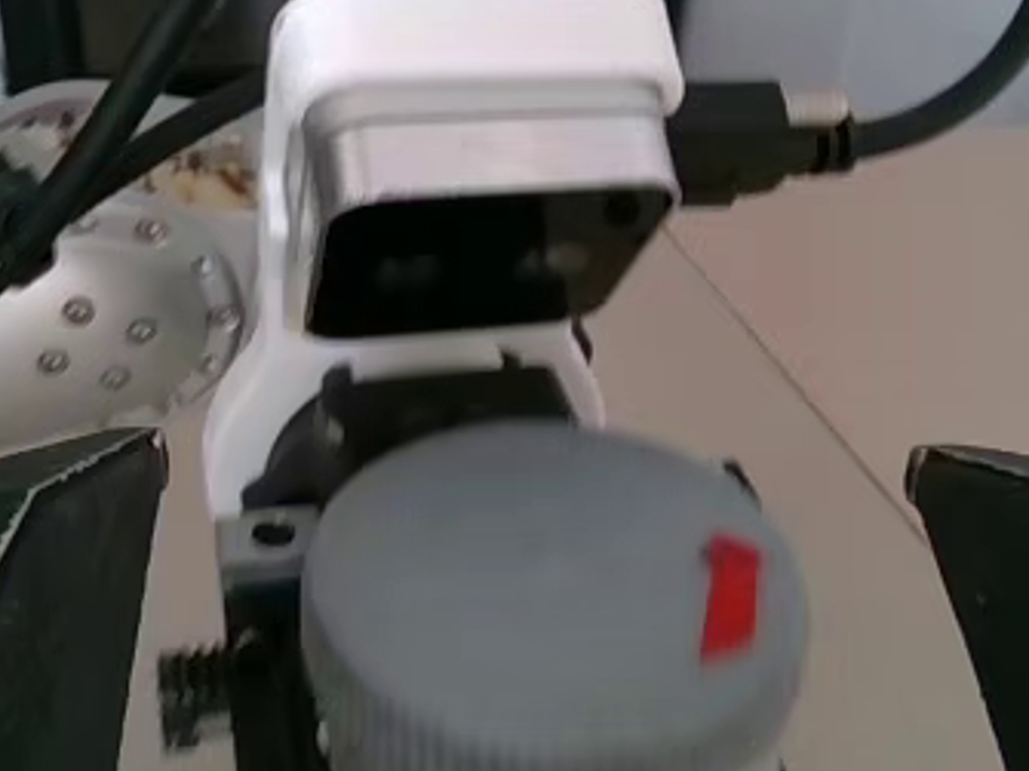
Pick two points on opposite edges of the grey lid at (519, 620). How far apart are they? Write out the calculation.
True span ≈ 4.4 cm
Edges: (305, 620), (803, 620)
Apparent span = 803 − 305 = 498 px
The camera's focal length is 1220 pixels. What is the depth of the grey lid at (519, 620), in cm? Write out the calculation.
Distance from the camera = focal length × true span / apparent span = 1220 × 4.4 / 498 = 10.8 cm
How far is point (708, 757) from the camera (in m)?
0.098
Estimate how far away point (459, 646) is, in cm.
10.3
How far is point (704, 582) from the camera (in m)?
0.108
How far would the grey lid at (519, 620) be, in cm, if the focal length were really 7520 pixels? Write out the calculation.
Distance from the camera = focal length × true span / apparent span = 7520 × 4.4 / 498 = 66.4 cm
